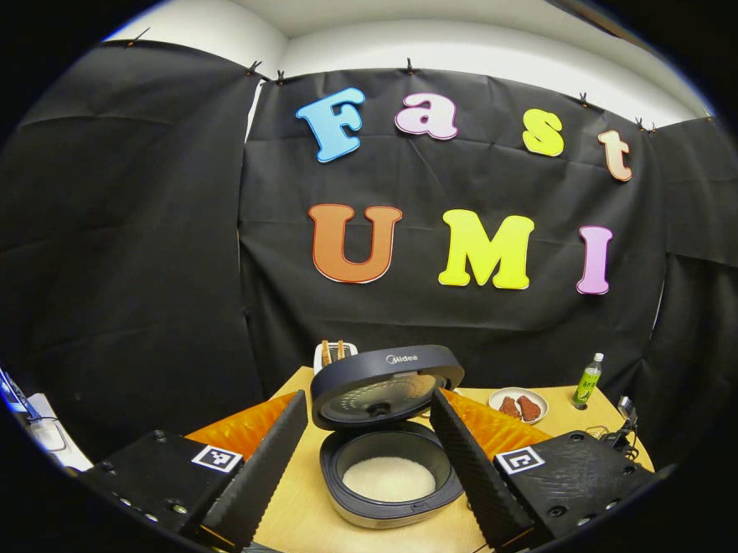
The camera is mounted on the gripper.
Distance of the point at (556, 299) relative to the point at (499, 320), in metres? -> 0.237 m
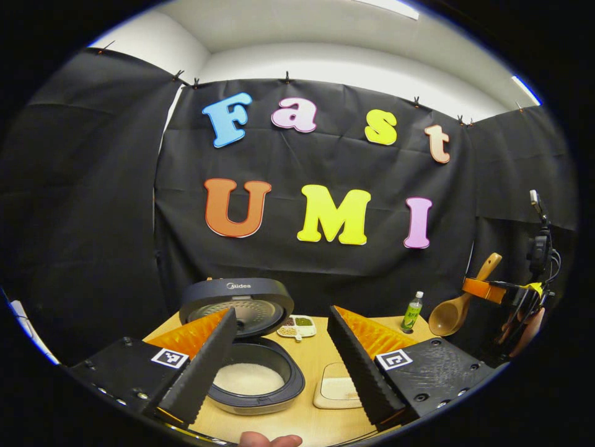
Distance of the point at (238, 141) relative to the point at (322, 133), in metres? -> 0.394 m
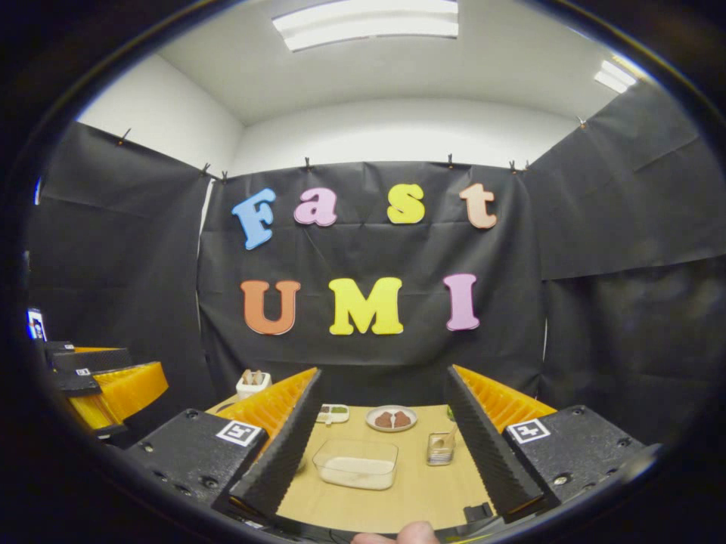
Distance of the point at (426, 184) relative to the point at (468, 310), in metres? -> 0.821 m
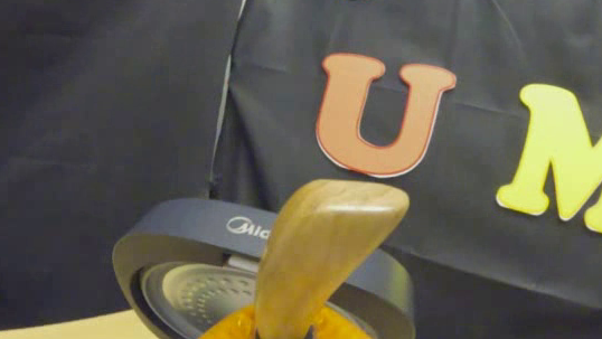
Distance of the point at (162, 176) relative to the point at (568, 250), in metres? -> 0.993 m
